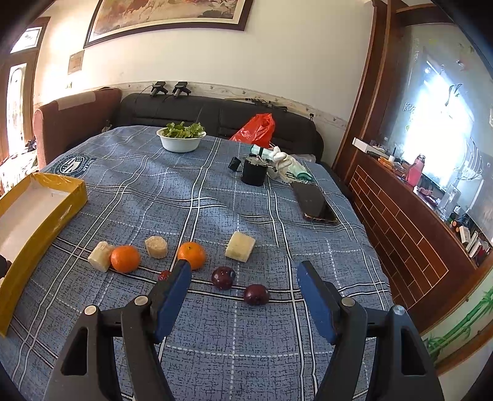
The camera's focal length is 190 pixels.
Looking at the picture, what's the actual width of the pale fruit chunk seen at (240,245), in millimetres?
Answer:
31 millimetres, roughly.
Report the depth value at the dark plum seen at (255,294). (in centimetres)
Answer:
Around 19.7 centimetres.
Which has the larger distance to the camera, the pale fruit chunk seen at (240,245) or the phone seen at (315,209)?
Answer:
The phone lies farther out.
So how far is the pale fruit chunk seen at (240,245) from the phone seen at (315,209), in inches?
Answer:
About 8.5 inches apart.
